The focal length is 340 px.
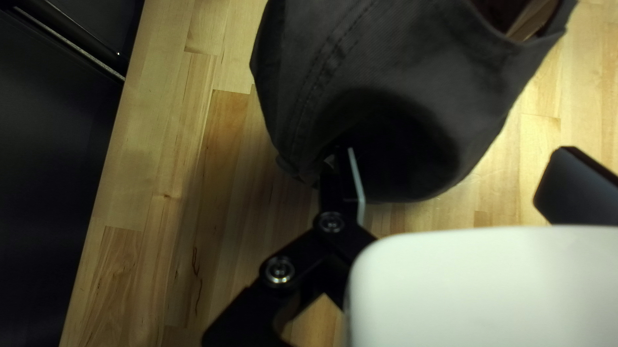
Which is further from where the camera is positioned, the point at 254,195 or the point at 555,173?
the point at 254,195

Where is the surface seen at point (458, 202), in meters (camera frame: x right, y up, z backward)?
(0.172, -0.040, -0.383)

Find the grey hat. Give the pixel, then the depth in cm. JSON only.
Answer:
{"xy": [386, 72], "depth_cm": 12.1}

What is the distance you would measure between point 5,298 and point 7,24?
302 mm

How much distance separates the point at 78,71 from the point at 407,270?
0.45 m

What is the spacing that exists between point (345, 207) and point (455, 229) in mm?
317

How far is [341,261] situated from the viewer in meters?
0.10

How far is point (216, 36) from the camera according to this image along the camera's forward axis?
1.387 feet

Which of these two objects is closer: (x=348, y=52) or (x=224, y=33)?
(x=348, y=52)

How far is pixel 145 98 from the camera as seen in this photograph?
0.41 meters

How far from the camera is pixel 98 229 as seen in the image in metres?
0.39

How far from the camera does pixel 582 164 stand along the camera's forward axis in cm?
12.5

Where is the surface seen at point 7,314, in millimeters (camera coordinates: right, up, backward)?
(-348, -173, -399)

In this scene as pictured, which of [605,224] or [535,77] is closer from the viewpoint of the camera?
[605,224]

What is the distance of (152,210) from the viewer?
1.282ft

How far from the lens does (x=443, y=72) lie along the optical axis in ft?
0.40

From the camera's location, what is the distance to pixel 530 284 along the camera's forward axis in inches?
2.56

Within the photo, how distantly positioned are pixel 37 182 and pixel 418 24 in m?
0.45
